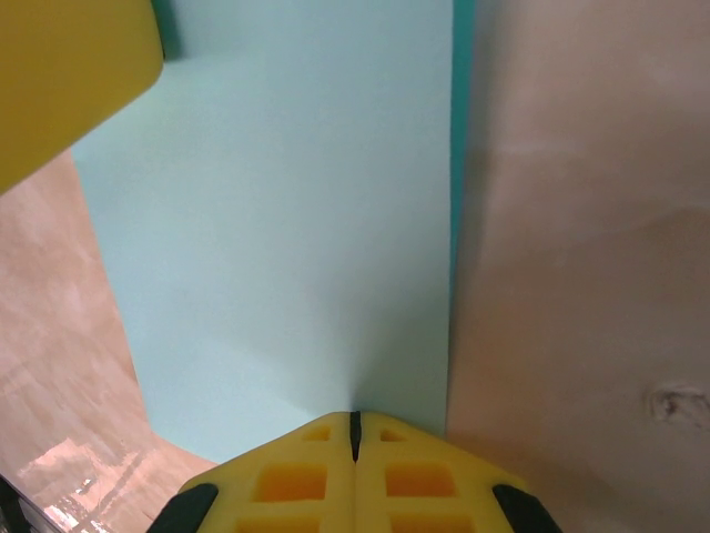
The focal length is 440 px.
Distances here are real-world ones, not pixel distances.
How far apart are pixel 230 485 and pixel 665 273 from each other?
0.219 feet

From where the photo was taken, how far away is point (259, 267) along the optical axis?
90 mm

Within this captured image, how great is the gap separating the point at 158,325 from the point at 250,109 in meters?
0.07

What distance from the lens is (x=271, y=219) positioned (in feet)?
0.28

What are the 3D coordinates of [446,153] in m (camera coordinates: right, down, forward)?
(0.013, -0.017, 0.064)

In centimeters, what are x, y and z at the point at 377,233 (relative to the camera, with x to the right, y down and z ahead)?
(0.4, -0.6, 7.4)

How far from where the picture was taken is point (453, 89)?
2.37 inches

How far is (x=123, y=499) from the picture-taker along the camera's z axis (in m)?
0.19

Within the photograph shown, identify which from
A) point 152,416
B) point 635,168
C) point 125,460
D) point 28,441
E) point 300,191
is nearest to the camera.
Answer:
point 635,168

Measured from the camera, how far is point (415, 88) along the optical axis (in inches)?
2.47

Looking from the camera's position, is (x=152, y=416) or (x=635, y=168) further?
(x=152, y=416)

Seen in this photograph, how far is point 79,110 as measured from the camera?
6.2cm

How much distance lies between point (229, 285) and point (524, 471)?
0.07 metres

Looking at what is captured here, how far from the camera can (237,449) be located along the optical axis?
12.1 cm

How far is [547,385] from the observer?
69 millimetres

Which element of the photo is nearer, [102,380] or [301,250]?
[301,250]
